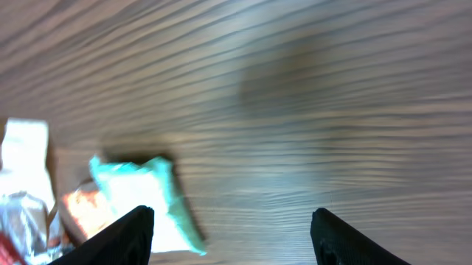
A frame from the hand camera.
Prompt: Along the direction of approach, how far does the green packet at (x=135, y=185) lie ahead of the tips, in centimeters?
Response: 9.4 cm

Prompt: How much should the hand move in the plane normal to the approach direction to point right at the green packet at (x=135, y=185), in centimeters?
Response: left 8.5 cm; down 5.5 cm

